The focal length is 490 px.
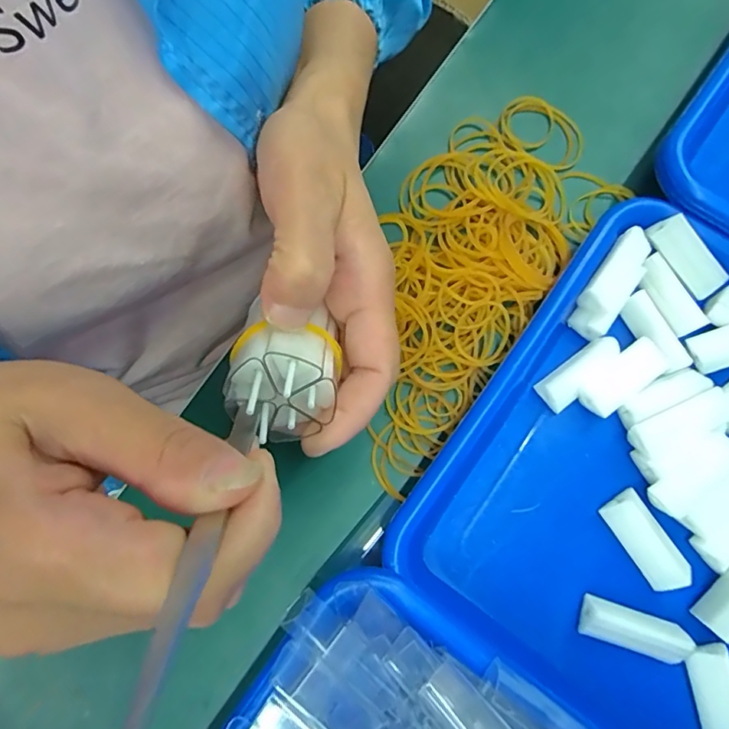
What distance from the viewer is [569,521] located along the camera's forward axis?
9.81 inches

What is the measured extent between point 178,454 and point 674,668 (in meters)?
0.253

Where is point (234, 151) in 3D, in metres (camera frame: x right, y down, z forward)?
(-0.054, -0.088, 0.204)

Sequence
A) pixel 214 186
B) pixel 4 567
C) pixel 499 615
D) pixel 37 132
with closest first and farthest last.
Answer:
pixel 4 567, pixel 37 132, pixel 214 186, pixel 499 615

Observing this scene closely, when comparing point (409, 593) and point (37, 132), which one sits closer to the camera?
point (37, 132)

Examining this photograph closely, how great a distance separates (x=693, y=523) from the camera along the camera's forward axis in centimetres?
24.0

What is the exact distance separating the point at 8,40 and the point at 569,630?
1.023ft

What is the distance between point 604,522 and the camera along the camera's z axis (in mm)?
247

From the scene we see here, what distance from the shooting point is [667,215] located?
26.0 cm

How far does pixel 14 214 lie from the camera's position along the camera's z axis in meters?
0.171

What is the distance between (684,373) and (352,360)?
7.23 inches

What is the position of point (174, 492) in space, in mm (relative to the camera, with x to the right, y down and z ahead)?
(-46, 31, 119)

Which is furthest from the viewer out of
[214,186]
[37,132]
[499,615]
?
[499,615]

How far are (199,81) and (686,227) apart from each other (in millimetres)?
241

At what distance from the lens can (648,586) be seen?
0.796 ft

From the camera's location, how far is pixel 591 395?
9.91 inches

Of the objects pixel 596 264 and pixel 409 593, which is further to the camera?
pixel 596 264

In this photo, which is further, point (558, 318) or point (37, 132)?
point (558, 318)

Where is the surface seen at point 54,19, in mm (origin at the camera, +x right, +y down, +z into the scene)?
(-91, -102, 146)

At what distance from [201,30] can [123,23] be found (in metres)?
0.024

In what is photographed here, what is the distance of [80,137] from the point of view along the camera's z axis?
168mm

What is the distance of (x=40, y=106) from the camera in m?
0.156

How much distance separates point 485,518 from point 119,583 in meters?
0.189
